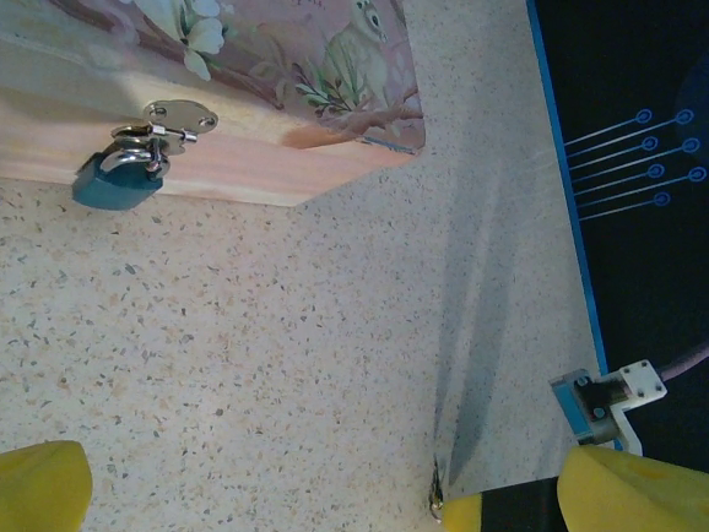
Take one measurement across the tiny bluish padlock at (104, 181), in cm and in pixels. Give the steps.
Real size ≈ 2.6 cm
Edges: (77, 175), (152, 194)
Size in the image = √((152 − 77)² + (194 − 175)²) = 77 px
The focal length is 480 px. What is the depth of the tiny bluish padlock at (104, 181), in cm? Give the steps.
Distance from the camera = focal length × real size / size in the image = 480 × 2.6 / 77 = 16.2 cm
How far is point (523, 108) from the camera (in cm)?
56.2
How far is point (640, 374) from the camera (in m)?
0.267
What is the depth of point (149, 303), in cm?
20.2
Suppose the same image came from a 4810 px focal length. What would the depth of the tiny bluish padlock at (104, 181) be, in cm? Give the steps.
Distance from the camera = focal length × real size / size in the image = 4810 × 2.6 / 77 = 162.4 cm
